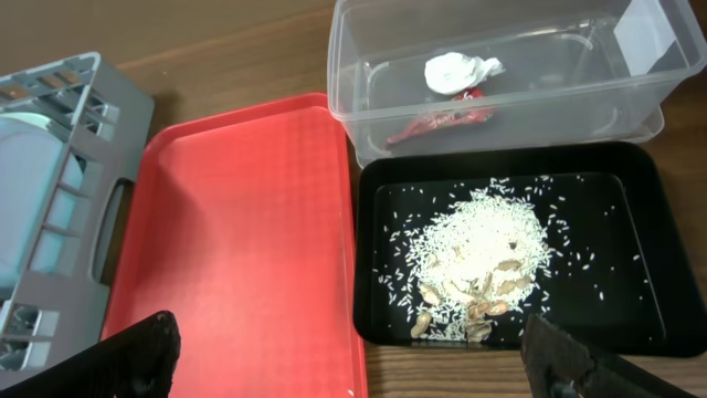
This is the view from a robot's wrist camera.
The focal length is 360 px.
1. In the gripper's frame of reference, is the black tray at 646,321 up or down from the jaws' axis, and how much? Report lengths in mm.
down 146 millimetres
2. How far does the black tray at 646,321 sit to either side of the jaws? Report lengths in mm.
right 247 millimetres
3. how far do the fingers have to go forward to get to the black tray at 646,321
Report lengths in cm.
approx. 15.8 centimetres
